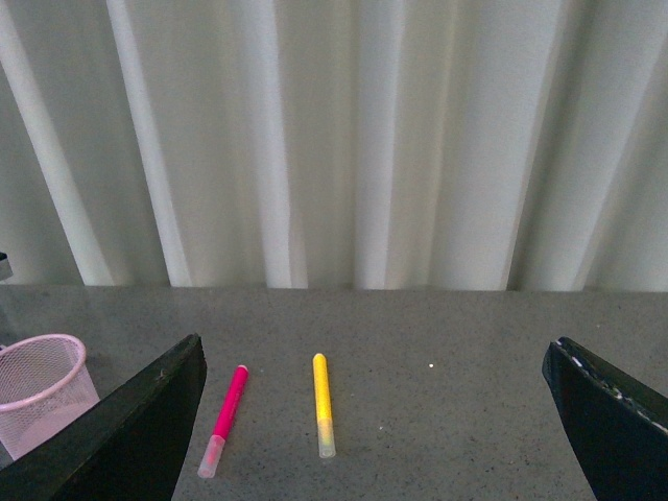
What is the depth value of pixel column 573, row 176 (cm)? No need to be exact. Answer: Roughly 56 cm from the viewpoint.
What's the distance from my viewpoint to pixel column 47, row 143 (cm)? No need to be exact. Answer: Around 53 cm.
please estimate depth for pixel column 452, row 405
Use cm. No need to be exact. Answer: I'd say 44 cm.
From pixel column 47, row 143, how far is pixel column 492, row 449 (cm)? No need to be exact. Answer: 63 cm or so.
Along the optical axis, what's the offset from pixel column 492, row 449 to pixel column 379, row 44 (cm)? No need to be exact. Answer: 9 cm more distance.
